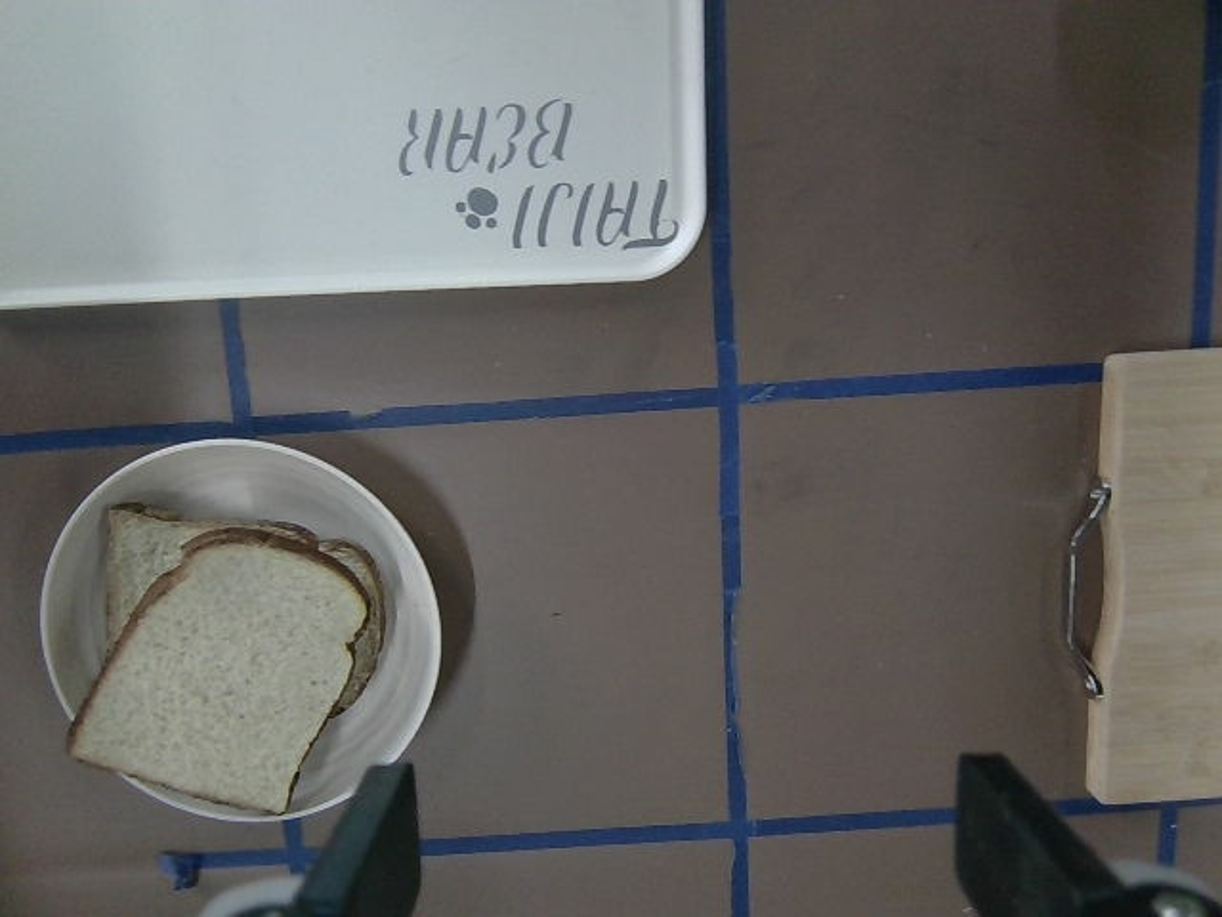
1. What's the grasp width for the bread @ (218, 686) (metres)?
0.101 m
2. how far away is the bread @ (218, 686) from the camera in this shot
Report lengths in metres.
0.424 m
